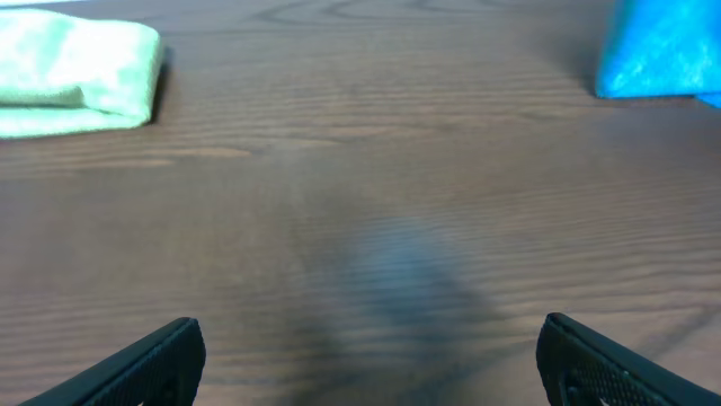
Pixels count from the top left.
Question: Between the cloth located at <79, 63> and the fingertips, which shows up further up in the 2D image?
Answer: The cloth located at <79, 63> is further up in the 2D image.

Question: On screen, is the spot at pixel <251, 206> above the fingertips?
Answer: Yes.

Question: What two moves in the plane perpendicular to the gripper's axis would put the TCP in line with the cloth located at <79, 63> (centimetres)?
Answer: Go 25.1 centimetres to the left and 4.2 centimetres up.

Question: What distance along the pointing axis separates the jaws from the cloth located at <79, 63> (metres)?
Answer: 0.270 metres along the approach axis.

